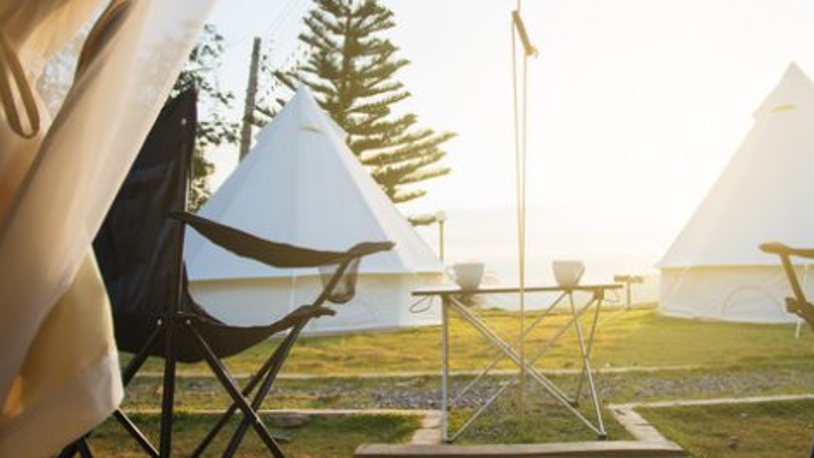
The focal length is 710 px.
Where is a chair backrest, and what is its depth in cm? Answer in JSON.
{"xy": [148, 221], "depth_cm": 160.3}
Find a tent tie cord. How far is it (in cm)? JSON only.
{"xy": [6, 69], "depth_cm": 108.2}
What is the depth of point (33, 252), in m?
1.047
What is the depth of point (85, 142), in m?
1.111
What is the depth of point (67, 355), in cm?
108.5
